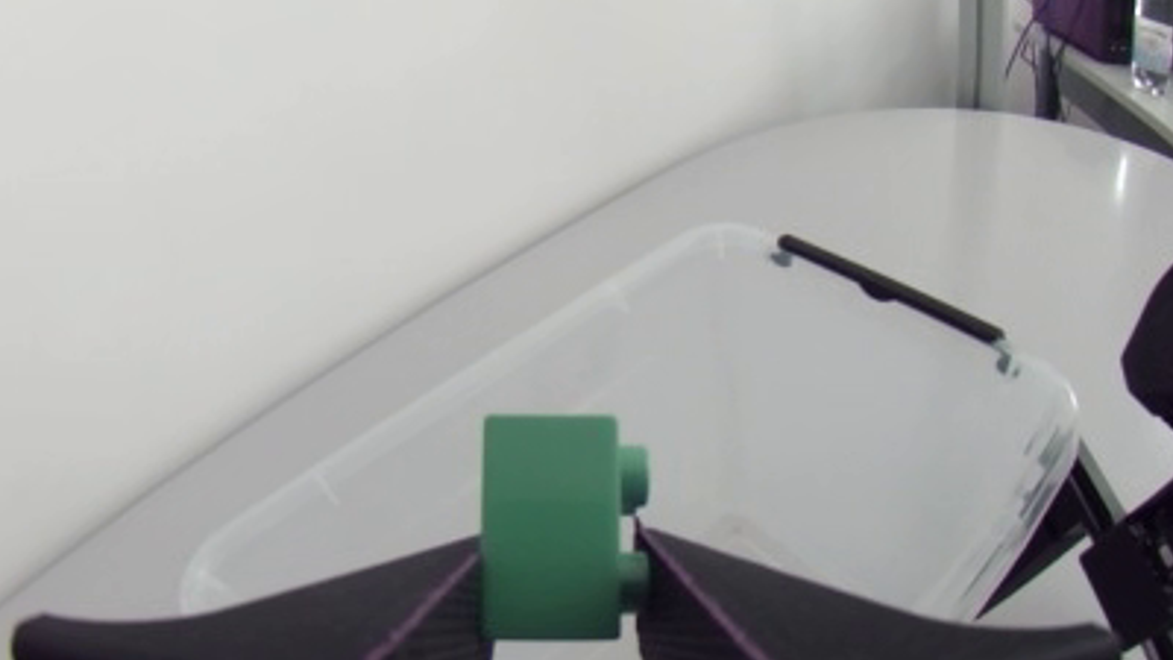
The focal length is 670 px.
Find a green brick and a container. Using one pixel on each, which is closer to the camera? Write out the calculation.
Green brick: at (546, 514), depth: about 9.7 cm
Container: at (887, 406), depth: about 25.9 cm
Compare the depths: 9.7 < 25.9
Answer: green brick
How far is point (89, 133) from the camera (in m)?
0.378
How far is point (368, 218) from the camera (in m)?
0.560
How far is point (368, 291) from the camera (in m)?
0.591
